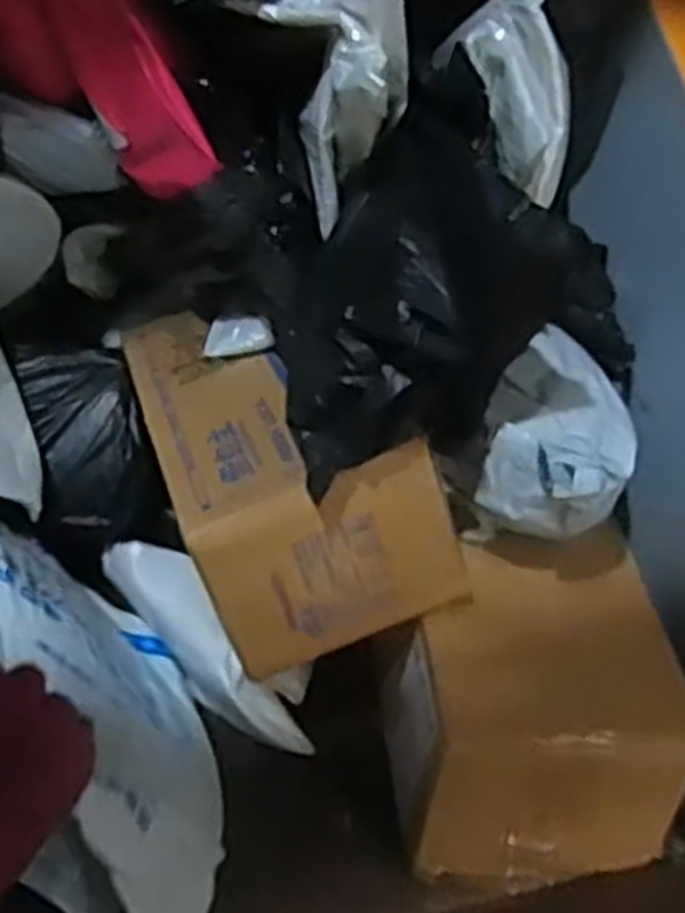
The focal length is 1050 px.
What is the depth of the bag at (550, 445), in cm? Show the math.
Endpoints: (602, 370), (479, 540)
Physical size: about 13.7 cm
Size in pixels = sqrt((602 - 479)^2 + (540 - 370)^2) = 210 px
Depth = focal length * physical size / size in pixels = 1050 * 13.7 / 210 = 68.5 cm
